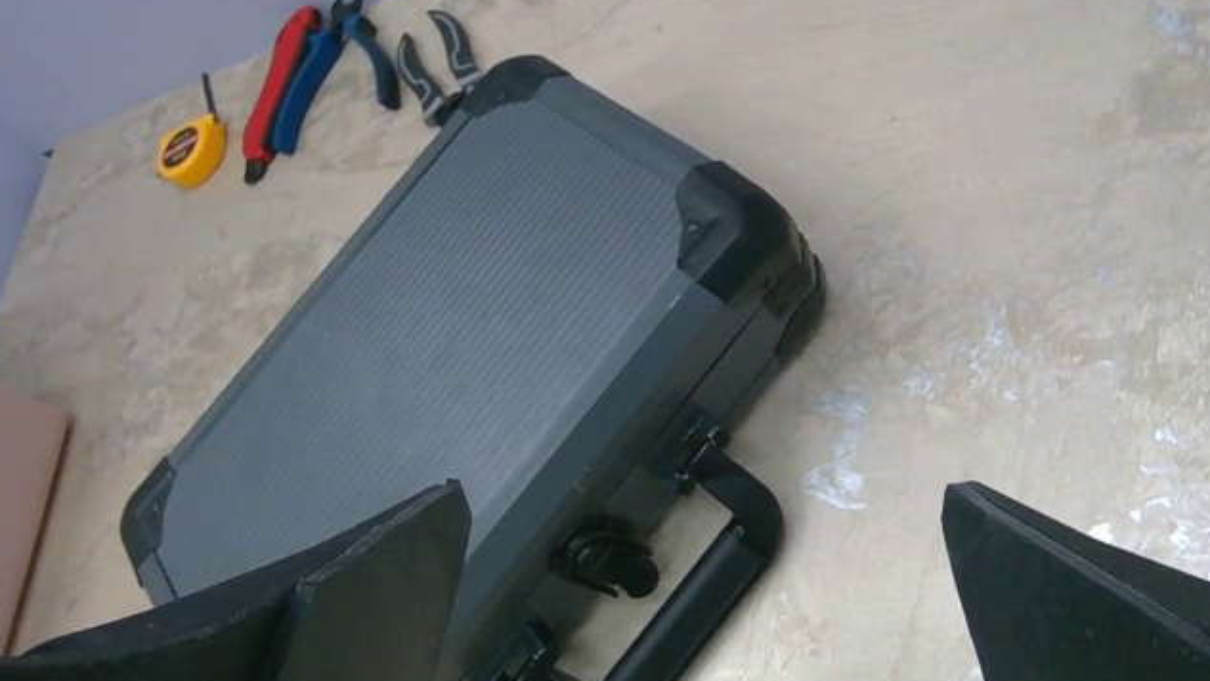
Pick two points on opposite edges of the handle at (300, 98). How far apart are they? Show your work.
Real span ~ 10.9 cm
Opposite edges: (277, 149), (332, 31)
Span in the image = sqrt((332 - 277)**2 + (149 - 31)**2) = 130 px
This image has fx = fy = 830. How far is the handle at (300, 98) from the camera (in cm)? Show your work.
Distance = focal length * real span / span in the image = 830 * 10.9 / 130 = 69.6 cm
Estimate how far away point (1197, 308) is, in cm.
35.5
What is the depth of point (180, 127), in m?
0.701
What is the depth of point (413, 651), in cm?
11.7
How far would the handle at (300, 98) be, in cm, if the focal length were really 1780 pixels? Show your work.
Distance = focal length * real span / span in the image = 1780 * 10.9 / 130 = 149.2 cm
